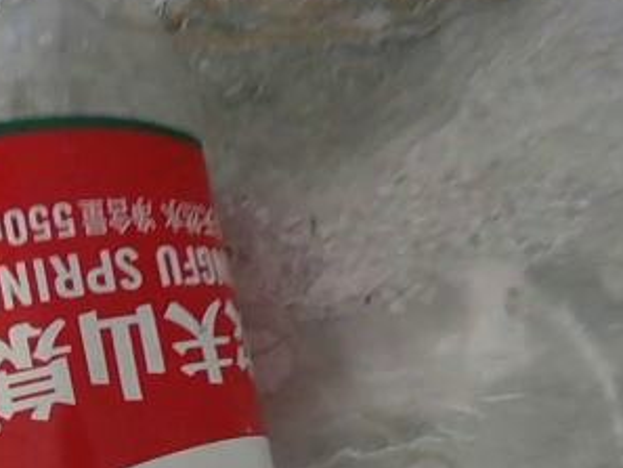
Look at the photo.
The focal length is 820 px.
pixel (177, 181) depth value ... 5.2 inches
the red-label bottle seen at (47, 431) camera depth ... 4.3 inches
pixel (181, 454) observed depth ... 4.5 inches
